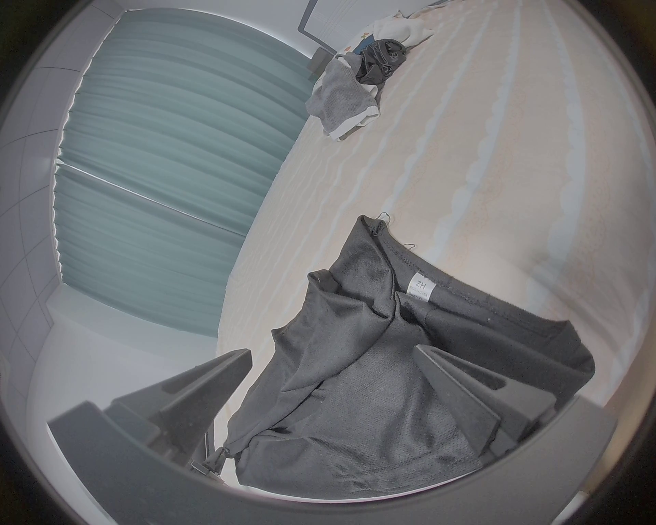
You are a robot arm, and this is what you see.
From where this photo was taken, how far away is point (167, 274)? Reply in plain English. From the lens, point (167, 274) is about 58.6 in away.
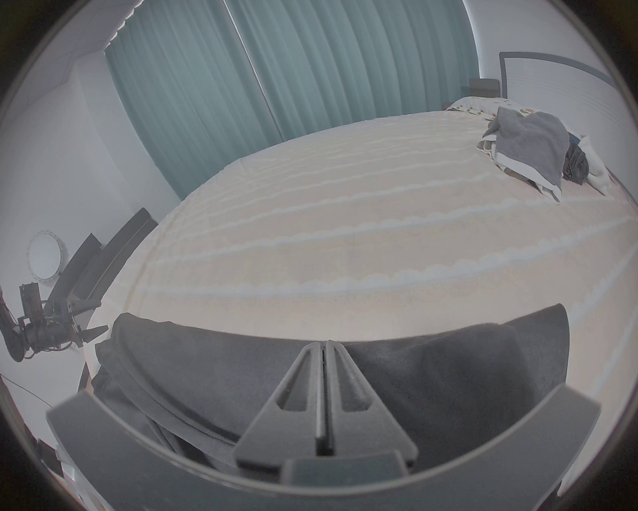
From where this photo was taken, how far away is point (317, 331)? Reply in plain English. From the lens, point (317, 331) is about 5.2 in away.
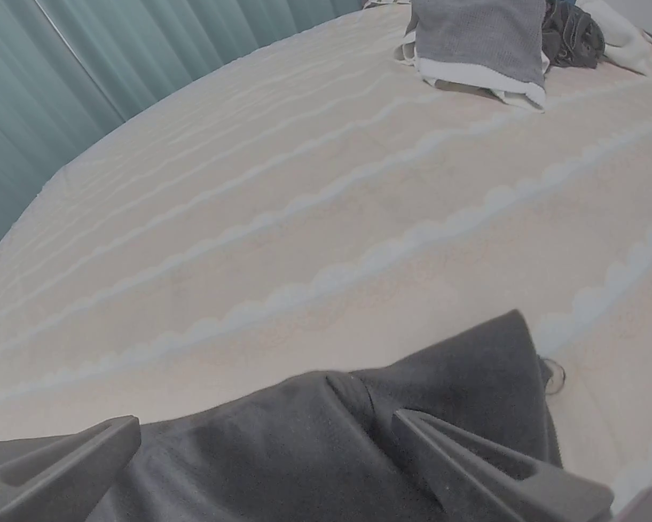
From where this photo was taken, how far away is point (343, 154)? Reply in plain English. From the lens, point (343, 154) is about 9.1 in away.
